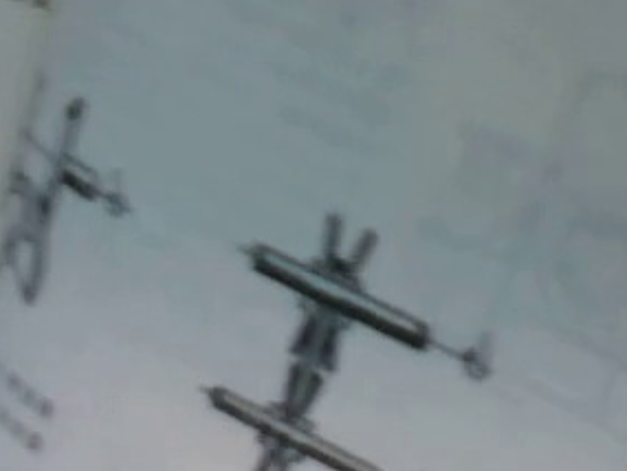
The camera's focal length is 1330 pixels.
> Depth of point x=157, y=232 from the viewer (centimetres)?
It's roughly 17.7 cm from the lens.
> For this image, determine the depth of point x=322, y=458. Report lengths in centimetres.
Somewhere near 16.9 cm.
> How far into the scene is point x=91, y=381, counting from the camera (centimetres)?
Around 18.3 cm.
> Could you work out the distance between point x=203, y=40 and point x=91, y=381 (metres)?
Somewhere around 0.049 m.
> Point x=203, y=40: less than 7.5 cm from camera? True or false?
false
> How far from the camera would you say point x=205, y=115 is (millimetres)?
The camera is 172 mm from point x=205, y=115.
